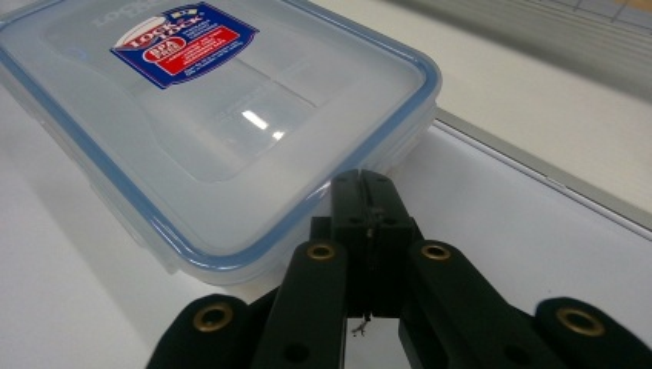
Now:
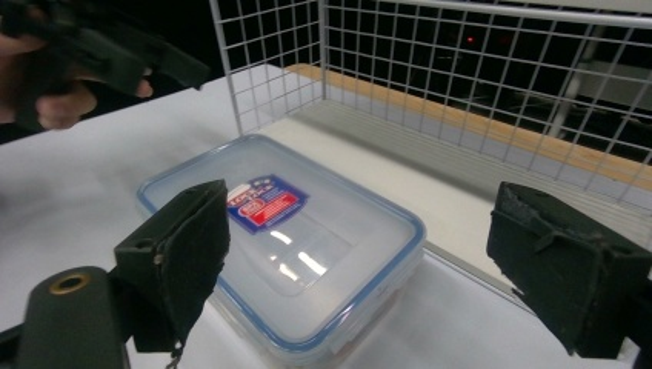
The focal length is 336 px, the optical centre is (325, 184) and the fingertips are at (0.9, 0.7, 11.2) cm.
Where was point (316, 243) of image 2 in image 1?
[263, 99]
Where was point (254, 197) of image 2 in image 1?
[170, 35]
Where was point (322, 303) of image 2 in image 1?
[270, 191]
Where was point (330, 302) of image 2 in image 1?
[284, 188]
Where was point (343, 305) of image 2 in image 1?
[305, 193]
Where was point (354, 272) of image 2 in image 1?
[324, 142]
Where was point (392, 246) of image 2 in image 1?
[388, 101]
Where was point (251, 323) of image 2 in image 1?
[151, 227]
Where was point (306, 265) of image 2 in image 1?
[248, 131]
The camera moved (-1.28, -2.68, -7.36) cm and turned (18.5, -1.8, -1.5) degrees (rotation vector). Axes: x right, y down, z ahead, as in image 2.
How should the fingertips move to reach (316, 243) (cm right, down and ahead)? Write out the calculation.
Same point in image 1: (263, 99)
Lens distortion: small
Corrected for the turn = (263, 99) rotated by (-18.5, 1.8, 1.5) degrees = (276, 208)
Disparity in x = 276 − 316 = -40 px
Pixels from centre = 276 − 325 = -49 px
Depth = (focal length × move right − pixels from centre × move ahead) ÷ disparity = (336 × (-1.28) − (-49) × (-7.36)) ÷ (-40) = (-430.08 − 360.64) ÷ (-40) = -790.72 ÷ (-40) = 19.8 cm
Right of the camera = (x − centre x) × depth ÷ focal length = (316 − 325) × 19.8 ÷ 336 = -0.5 cm
Down from the camera = (y − centre y) × depth ÷ focal length = (243 − 184) × 19.8 ÷ 336 = 3.5 cm
From the fingertips = (right, down, depth) − fingertips = (-0.5, 3.5, 19.8) − (0.9, 0.7, 11.2) = (-1.4, 2.8, 8.6) cm
Between the fingers? no
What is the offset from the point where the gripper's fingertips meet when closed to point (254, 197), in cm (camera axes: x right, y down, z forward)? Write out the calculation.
Same point in image 1: (170, 35)
Lens distortion: small
Corrected for the turn = (170, 35) rotated by (-18.5, 1.8, 1.5) degrees = (197, 150)
Disparity in x = 197 − 254 = -57 px
Pixels from centre = 197 − 325 = -128 px
Depth = (focal length × move right − pixels from centre × move ahead) ÷ disparity = (336 × (-1.28) − (-128) × (-7.36)) ÷ (-57) = (-430.08 − 942.08) ÷ (-57) = -1372.16 ÷ (-57) = 24.1 cm
Right of the camera = (x − centre x) × depth ÷ focal length = (254 − 325) × 24.1 ÷ 336 = -5.1 cm
Down from the camera = (y − centre y) × depth ÷ focal length = (197 − 184) × 24.1 ÷ 336 = 0.9 cm
From the fingertips = (right, down, depth) − fingertips = (-5.1, 0.9, 24.1) − (0.9, 0.7, 11.2) = (-6.0, 0.2, 12.9) cm
Between the fingers? no
